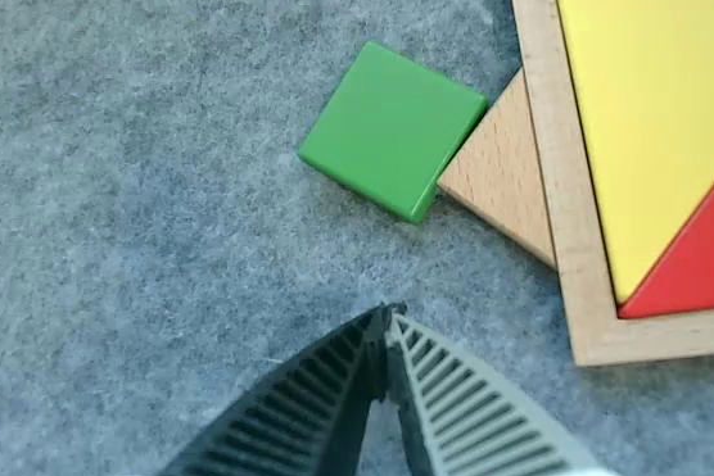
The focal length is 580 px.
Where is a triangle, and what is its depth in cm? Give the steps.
Position in the image: (504, 175)
Edge pixels: (438, 184), (538, 167)
Size in pixels = sqrt((538 - 438)^2 + (184 - 167)^2) = 101 px
Physical size ≈ 2.4 cm
Depth = focal length * physical size / size in pixels = 580 * 2.4 / 101 = 13.8 cm
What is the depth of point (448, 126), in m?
0.14
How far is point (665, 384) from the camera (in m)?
0.13
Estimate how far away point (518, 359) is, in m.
0.14
